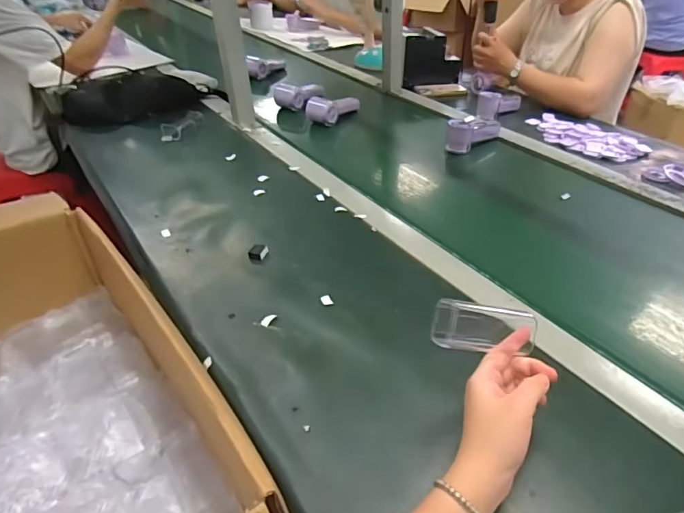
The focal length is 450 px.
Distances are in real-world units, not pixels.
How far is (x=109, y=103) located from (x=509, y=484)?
1.150 meters

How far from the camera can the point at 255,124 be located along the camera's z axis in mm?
1076

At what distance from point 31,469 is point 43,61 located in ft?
4.133

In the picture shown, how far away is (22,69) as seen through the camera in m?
1.395

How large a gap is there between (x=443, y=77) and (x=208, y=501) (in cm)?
122.8

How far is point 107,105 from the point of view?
1119mm

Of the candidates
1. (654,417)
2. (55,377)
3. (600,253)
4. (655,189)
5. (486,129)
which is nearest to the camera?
(654,417)

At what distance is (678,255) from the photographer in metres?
0.638

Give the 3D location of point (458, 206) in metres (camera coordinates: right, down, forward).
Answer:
(0.222, -0.095, 0.829)

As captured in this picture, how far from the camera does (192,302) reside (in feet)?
2.010

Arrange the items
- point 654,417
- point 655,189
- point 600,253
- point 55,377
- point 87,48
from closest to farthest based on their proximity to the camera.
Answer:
point 654,417 < point 55,377 < point 600,253 < point 655,189 < point 87,48

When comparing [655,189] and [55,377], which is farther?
[655,189]

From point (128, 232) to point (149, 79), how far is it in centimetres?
59.0

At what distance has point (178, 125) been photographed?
1038 millimetres

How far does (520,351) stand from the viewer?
0.406 meters

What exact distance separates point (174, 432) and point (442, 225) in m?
0.510

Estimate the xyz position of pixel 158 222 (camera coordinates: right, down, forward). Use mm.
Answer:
(-289, -56, 778)

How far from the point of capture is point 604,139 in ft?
3.084

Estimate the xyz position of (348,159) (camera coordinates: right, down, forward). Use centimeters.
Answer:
(1.9, -22.9, 106.2)

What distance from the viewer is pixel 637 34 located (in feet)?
3.573

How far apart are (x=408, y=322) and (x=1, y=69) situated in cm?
142.4

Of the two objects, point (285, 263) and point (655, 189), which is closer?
point (285, 263)
